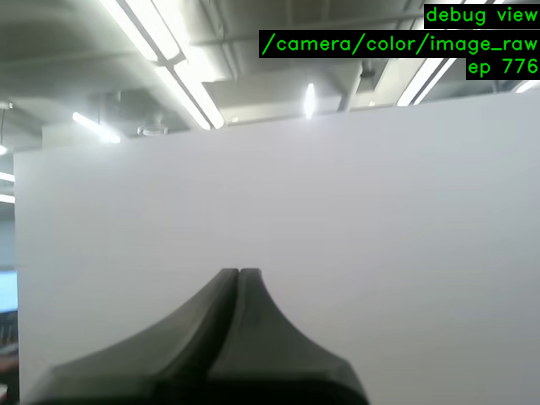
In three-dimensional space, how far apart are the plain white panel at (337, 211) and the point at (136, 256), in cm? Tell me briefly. My estimate is 40.1 centimetres.
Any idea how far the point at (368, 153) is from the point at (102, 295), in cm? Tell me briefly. About 58.6 centimetres.
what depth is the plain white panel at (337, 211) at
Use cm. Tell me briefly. I'd estimate 60.8 centimetres.
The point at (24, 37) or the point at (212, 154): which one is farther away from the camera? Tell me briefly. The point at (24, 37) is further away.
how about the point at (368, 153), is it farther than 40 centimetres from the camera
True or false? True.
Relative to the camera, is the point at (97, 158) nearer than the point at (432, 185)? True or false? False.
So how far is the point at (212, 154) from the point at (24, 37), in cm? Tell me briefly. Around 231.0 centimetres.
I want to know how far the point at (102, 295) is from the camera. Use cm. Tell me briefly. Somewhere near 64.2 centimetres.
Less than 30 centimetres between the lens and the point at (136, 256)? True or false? False.
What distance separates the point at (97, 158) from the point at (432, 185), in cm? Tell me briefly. That's roughly 67.6 centimetres.
